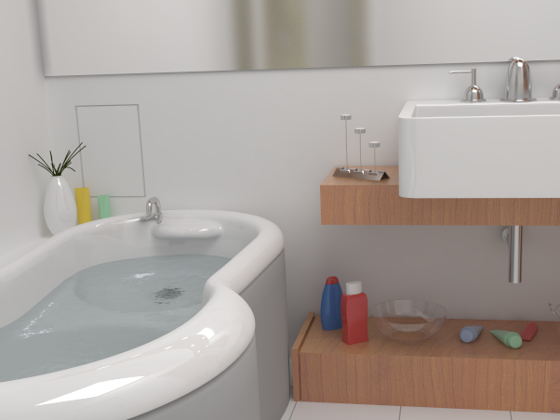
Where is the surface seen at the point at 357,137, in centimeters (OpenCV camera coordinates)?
(26, -25, 279)

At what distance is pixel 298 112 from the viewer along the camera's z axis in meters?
2.81

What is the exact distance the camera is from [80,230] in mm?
2690

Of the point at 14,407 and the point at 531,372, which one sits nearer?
the point at 14,407

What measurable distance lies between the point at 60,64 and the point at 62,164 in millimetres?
356

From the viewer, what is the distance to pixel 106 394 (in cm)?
126

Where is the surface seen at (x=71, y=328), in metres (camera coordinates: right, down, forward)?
(-0.54, 0.31, 2.14)

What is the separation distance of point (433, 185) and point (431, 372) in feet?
2.14

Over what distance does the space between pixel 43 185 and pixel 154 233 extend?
463mm

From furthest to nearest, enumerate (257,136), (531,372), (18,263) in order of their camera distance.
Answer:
(257,136) > (531,372) > (18,263)

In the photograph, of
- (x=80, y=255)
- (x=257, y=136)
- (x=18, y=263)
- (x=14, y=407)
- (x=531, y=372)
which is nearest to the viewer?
(x=14, y=407)

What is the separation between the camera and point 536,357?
2.49 meters

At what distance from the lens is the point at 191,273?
8.51 ft

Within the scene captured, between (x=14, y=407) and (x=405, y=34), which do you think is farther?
(x=405, y=34)

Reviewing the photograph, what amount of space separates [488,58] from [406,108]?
0.37 meters

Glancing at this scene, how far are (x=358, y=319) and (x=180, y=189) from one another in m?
0.80

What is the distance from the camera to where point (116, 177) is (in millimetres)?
2989

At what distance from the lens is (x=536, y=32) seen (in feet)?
8.54

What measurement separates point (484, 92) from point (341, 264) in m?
0.76

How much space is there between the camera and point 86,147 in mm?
2988

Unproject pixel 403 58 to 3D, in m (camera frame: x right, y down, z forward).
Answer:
(0.40, -0.50, 2.70)

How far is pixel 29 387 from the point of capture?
4.08 ft
